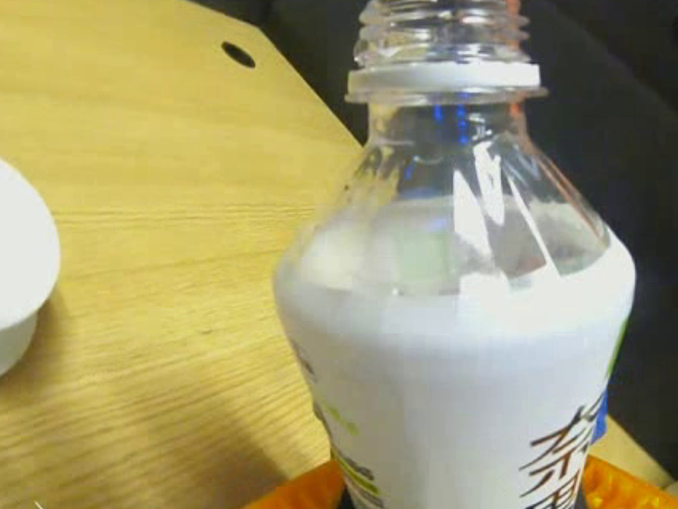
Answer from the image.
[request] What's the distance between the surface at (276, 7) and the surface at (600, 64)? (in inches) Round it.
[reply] 19 inches
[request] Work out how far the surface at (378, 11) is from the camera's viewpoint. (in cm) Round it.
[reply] 8 centimeters
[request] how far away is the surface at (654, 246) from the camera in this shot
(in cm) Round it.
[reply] 45 centimeters
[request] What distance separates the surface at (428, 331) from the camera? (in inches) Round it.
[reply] 3 inches
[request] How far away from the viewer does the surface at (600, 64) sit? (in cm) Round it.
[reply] 45 centimeters
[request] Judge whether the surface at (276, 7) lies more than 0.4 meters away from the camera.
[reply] yes
